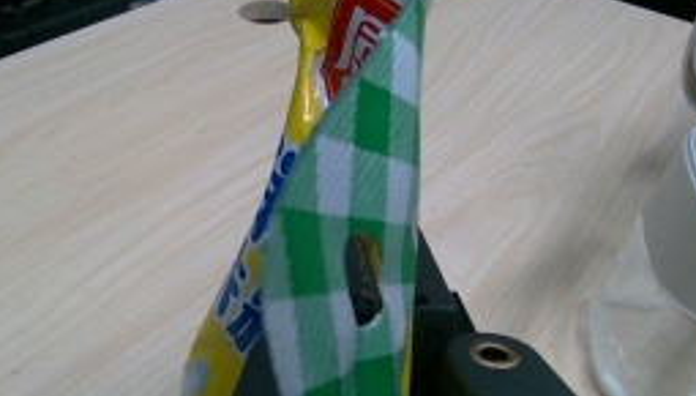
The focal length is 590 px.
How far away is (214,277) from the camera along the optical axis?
288mm

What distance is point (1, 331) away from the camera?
25.3 cm

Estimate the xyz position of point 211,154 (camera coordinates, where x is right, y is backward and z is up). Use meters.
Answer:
(-0.084, -0.361, 0.027)

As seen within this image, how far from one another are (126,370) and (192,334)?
3.2 centimetres

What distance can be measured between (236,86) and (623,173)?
26.1 centimetres

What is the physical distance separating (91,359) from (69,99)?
21.7 cm

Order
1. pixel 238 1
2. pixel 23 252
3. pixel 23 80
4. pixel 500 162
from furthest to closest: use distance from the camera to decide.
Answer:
pixel 238 1
pixel 23 80
pixel 500 162
pixel 23 252

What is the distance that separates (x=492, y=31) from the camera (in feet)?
1.672

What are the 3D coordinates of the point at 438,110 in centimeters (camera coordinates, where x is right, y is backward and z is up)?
(6.1, -41.4, 6.0)

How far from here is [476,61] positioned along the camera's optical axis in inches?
18.54

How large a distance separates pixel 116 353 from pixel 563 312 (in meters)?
0.208

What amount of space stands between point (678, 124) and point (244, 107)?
0.974 feet

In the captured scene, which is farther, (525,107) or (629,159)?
(525,107)

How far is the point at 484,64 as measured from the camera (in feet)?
1.531

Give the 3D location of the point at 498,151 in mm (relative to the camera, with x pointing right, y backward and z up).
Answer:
(94, -383, 29)

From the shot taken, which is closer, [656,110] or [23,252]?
[23,252]

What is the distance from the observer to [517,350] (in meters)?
0.076

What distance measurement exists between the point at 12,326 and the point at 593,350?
0.263 meters

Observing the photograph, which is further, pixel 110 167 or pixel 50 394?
pixel 110 167

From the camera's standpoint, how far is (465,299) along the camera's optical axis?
290 mm

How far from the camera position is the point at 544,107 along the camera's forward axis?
1.395 ft

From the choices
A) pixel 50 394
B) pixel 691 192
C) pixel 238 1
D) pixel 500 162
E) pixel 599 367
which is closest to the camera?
pixel 691 192

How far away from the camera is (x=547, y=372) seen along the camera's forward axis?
0.234 ft
